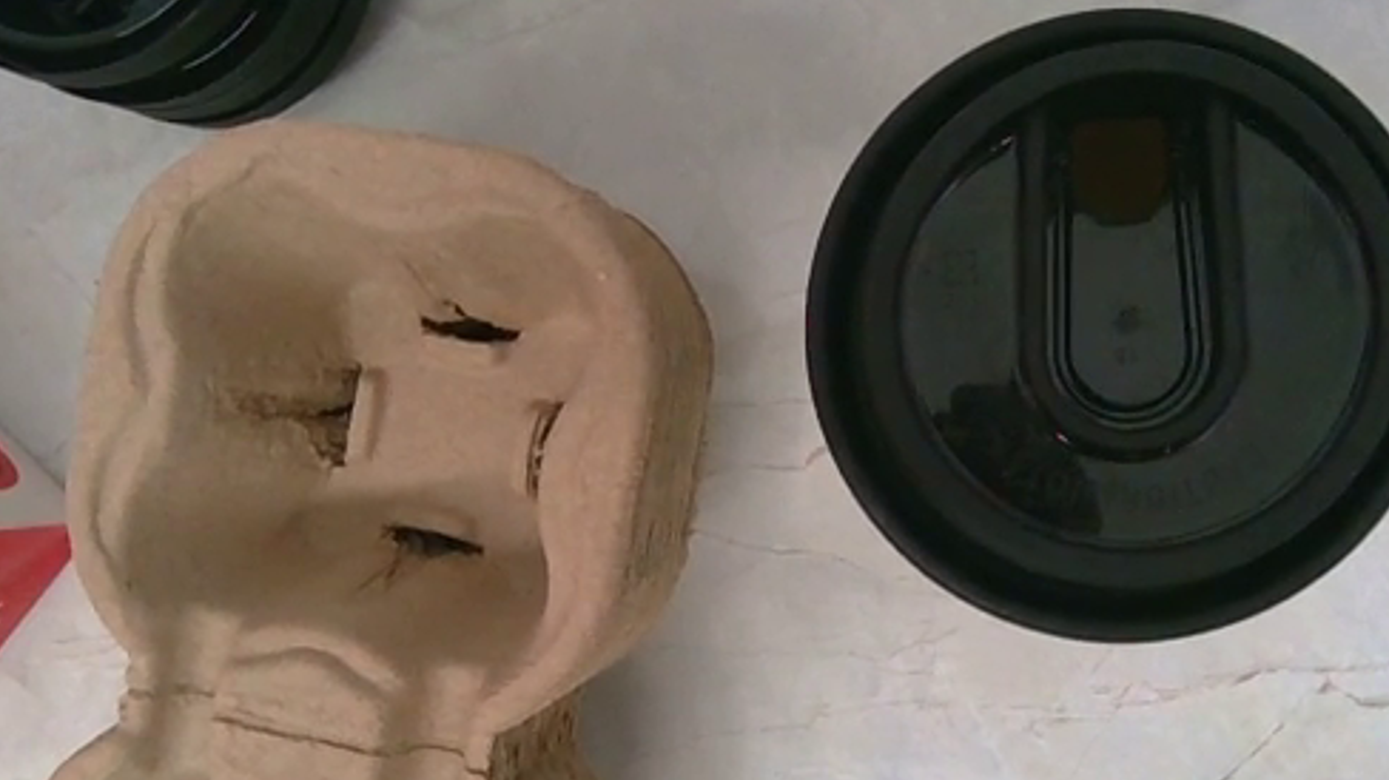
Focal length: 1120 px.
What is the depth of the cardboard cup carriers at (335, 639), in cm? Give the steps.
True size ≈ 9.1 cm
Opposite edges: (93, 602), (588, 679)
Size in the image = √((588 - 93)² + (679 - 602)²) = 501 px
Distance from the camera = focal length × true size / size in the image = 1120 × 9.1 / 501 = 20.3 cm
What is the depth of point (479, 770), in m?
0.194
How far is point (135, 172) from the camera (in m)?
0.292
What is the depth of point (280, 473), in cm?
22.6
